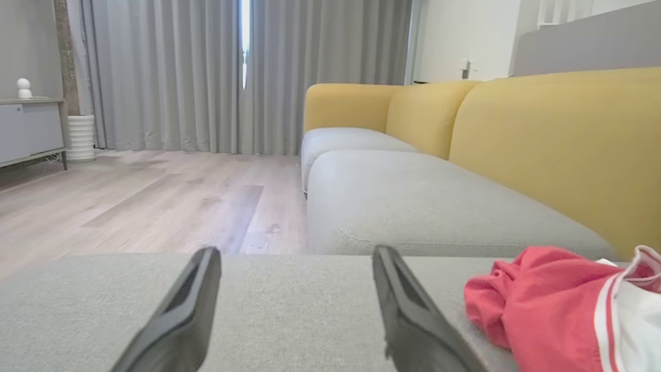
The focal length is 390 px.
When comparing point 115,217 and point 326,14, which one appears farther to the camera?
point 326,14

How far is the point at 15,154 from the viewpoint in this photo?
6.980 feet

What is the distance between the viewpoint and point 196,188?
7.740 ft

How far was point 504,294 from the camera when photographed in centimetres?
33.3

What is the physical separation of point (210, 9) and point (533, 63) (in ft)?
9.230

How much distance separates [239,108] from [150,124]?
2.836 ft

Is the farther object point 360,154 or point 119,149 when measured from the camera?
point 119,149

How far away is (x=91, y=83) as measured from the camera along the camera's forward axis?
3.531m

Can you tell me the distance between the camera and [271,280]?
0.426 m

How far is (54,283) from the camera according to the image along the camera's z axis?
394 millimetres

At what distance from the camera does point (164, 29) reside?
3.533 metres

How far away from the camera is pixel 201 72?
3634mm

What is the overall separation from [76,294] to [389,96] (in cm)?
274.1

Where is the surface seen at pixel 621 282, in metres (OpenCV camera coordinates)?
(0.220, 0.073, 0.304)

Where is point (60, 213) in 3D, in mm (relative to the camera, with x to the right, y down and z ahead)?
(-1293, 124, 1745)

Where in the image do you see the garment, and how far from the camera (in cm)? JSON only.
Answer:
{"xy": [597, 354], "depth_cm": 25.5}

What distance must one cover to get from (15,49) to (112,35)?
103.4 centimetres

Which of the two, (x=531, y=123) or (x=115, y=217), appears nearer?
(x=531, y=123)
